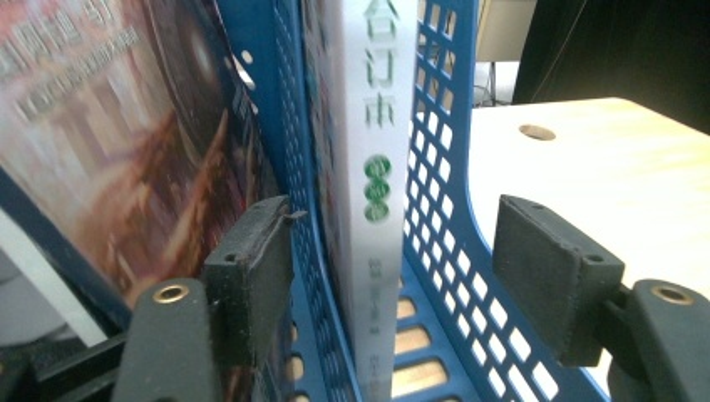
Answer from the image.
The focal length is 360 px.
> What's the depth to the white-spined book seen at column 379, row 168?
3.7 inches.
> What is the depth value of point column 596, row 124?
20.6 inches.
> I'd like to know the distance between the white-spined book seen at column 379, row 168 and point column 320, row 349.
5.7 inches.
